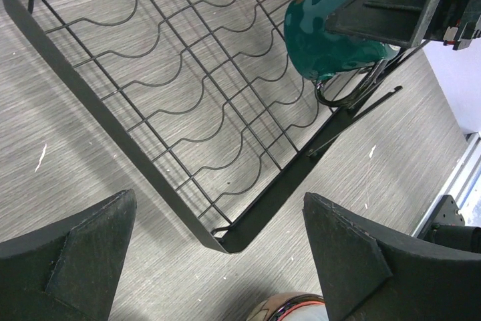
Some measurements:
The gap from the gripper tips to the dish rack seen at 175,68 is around 0.19 metres.
